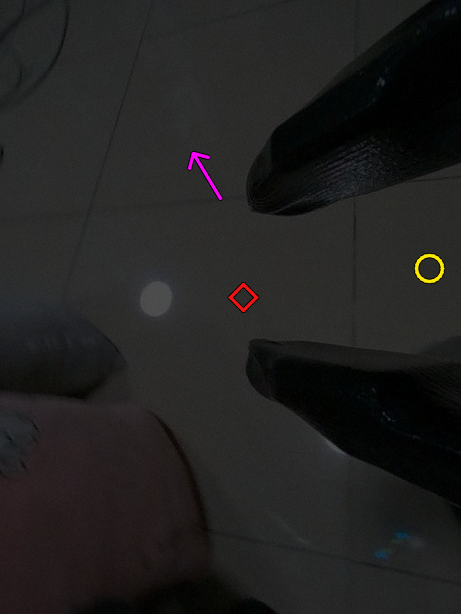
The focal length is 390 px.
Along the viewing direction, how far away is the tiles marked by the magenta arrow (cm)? 81.7
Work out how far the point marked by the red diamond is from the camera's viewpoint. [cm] 65.2
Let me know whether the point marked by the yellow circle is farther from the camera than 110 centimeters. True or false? False.
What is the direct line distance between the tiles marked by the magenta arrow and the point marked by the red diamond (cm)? 36.1
